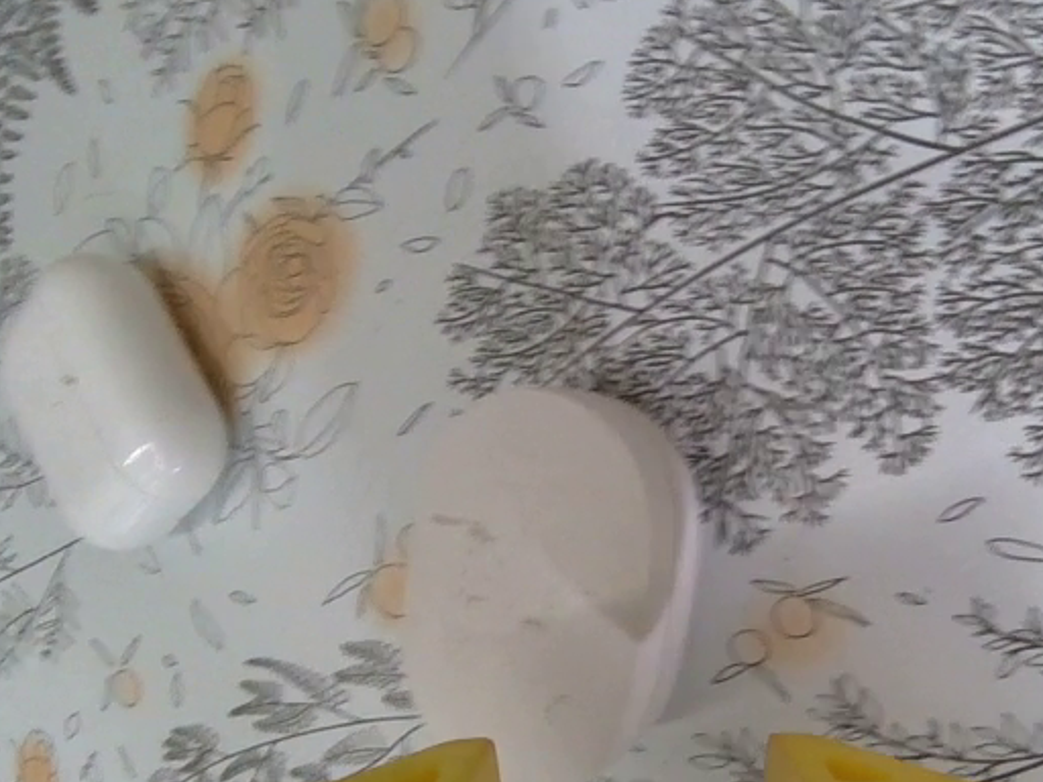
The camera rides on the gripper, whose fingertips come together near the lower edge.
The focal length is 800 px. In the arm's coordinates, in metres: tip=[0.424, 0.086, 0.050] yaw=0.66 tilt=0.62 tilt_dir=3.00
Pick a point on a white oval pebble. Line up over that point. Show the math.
White oval pebble: pixel (555, 577)
Where the gripper would land: (731, 695)
Offset right in the image: about -0.016 m
Offset up in the image: about 0.022 m
Image right, in the arm's axes = (cos(yaw), sin(yaw)) = (cos(0.66), sin(0.66)) = (0.790, 0.613)
Image up, in the arm's axes = (-sin(yaw), cos(yaw)) = (-0.613, 0.790)
Move = offset right * image right + offset up * image up = -0.016 * (0.790, 0.613) + 0.022 * (-0.613, 0.790) = (-0.026, 0.008) m
Target = tip + move = (0.424, 0.086) + (-0.026, 0.008) = (0.398, 0.094) m
Length of the move = sqrt((-0.026)^2 + 0.008^2) = 0.027 m
Lined up before the move (within 0.02 m)? 0.027 >= 0.02, so no
